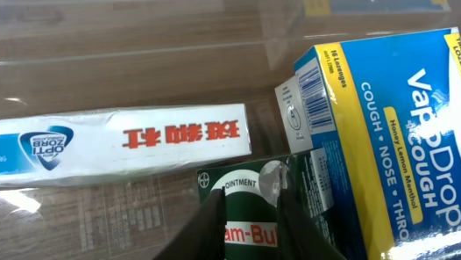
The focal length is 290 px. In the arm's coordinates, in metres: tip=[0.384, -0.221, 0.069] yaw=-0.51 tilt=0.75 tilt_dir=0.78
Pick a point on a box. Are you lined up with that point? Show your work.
Box: at (396, 114)
Going straight down, the gripper lands at: (218, 192)
Error right in the picture ≈ 0.058 m
Error up in the picture ≈ 0.034 m
Picture right, in the arm's axes = (cos(yaw), sin(yaw)) = (cos(-0.51), sin(-0.51)) = (0.873, -0.488)
Picture up, in the arm's axes = (-sin(yaw), cos(yaw)) = (0.488, 0.873)
Move = error right * picture right + error up * picture up = 0.058 * (0.873, -0.488) + 0.034 * (0.488, 0.873) = (0.067, 0.001) m
New position = tip + move = (0.384, -0.221) + (0.067, 0.001) = (0.451, -0.220) m
Length of the move = sqrt(0.067^2 + 0.001^2) = 0.067 m
Lined up (within 0.02 m)? 0.067 >= 0.02, so no
